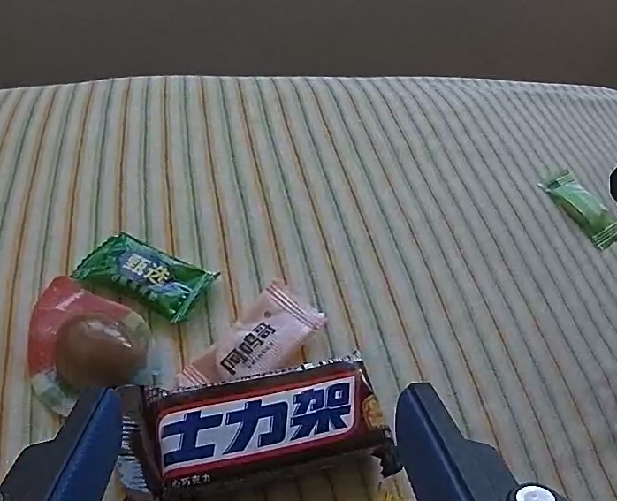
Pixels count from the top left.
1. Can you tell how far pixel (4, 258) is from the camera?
17.5 centimetres
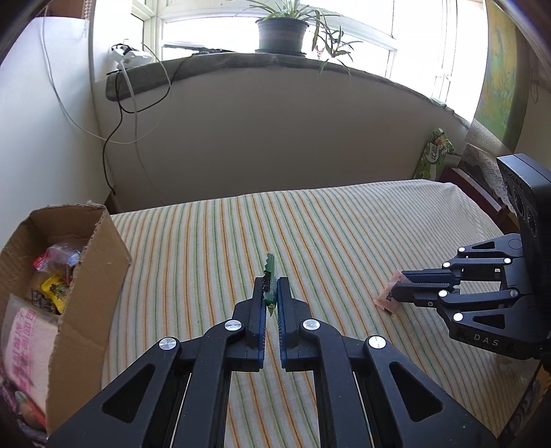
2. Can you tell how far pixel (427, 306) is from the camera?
12.3 centimetres
